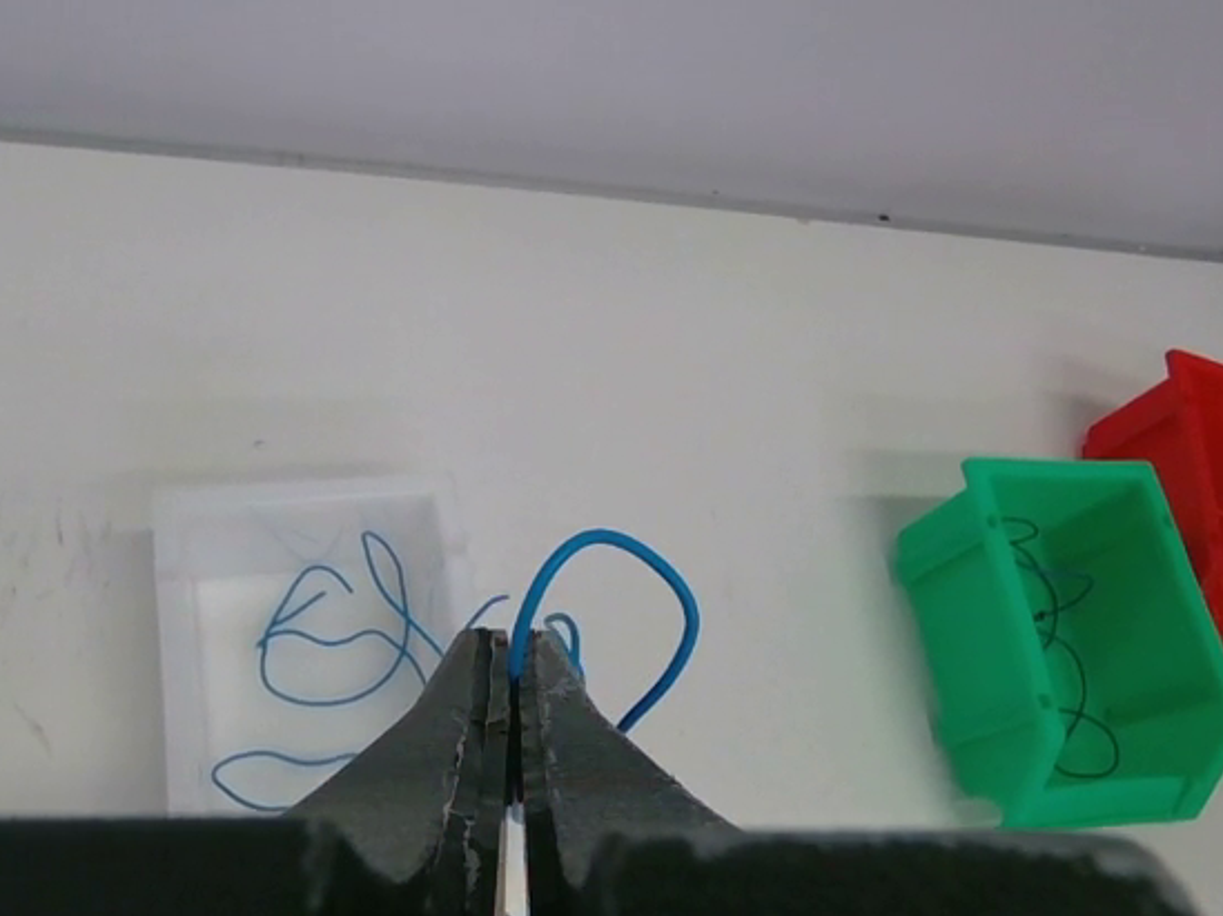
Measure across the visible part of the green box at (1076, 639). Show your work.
Physical size ≈ 13.3 cm
Edges: (933, 675), (1205, 607)
Size in pixels = √((1205 − 933)² + (675 − 607)²) = 280 px
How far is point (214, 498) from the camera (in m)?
0.374
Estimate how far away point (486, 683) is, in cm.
11.7
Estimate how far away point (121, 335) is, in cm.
47.3
